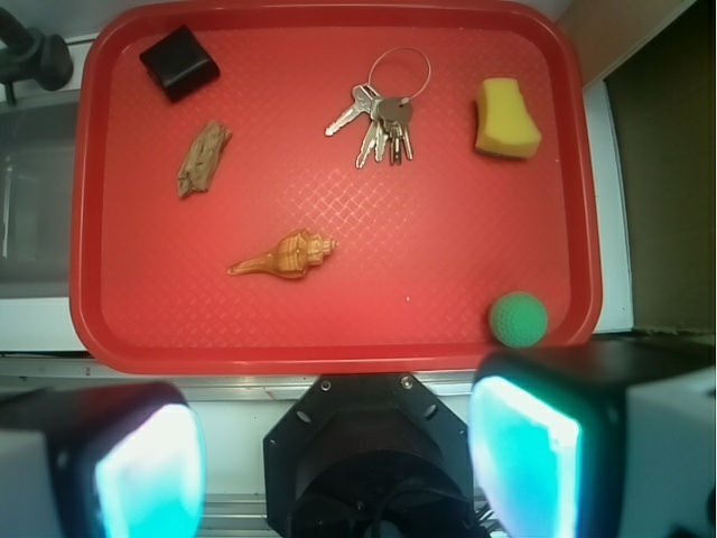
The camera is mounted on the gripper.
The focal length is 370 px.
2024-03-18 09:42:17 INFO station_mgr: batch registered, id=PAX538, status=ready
What's the camera's distance to the point at (91, 281)?
Answer: 27.2 centimeters.
Judging from the image, how far is the point at (91, 281) from the shell at (286, 256)?
Answer: 15.4 centimeters.
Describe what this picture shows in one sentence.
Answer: A top-down view from a gripper shows a red tray holding a few scattered small items, including keys, a shell and a green ball.
Camera distance of point (126, 306)?
Answer: 27.8 centimeters.
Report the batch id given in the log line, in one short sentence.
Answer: The batch id is PAX538.
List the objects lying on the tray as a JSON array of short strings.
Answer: ["black block-shaped object", "bunch of keys on a ring", "yellow sponge", "piece of brown wood", "orange-brown spiral shell", "green textured ball"]
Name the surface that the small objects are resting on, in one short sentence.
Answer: They are resting on a red plastic tray with a textured base.
